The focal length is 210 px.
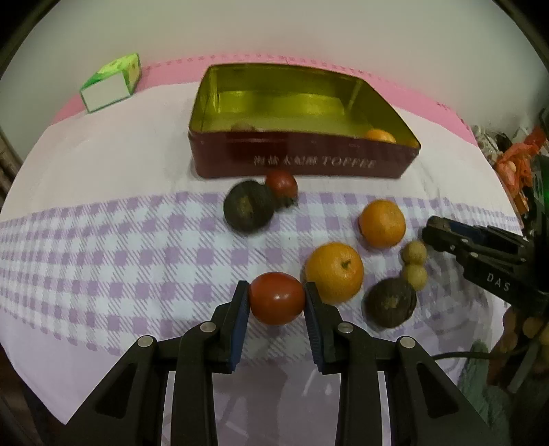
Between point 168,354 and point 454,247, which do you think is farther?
point 454,247

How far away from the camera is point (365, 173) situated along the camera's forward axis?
0.662 ft

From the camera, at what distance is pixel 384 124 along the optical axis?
0.233 metres

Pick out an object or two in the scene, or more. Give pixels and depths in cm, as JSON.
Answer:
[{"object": "orange", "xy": [335, 272], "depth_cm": 12.4}, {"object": "open toffee tin", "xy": [302, 161], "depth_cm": 17.8}, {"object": "red tomato", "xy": [276, 297], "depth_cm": 10.2}, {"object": "checked cloth", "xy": [120, 261], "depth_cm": 13.6}]

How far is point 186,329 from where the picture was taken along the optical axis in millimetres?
124

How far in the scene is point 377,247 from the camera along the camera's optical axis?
0.526ft

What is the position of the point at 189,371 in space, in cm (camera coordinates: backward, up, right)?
(-5.3, -4.5, -2.7)

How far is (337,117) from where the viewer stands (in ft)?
0.845

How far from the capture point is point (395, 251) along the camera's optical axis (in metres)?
0.171

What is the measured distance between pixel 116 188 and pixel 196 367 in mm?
194

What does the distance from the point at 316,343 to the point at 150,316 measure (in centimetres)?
11.6

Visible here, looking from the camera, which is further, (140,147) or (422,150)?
(422,150)

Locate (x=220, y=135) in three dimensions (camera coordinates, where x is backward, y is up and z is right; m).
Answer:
(-0.142, 0.071, -0.040)

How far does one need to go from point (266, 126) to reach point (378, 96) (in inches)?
6.67

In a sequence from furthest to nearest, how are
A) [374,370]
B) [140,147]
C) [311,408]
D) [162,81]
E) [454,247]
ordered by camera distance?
[162,81] → [140,147] → [454,247] → [311,408] → [374,370]

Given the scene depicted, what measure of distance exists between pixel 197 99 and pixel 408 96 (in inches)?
20.45

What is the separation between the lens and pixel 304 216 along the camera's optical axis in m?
0.175

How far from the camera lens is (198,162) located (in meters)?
0.164
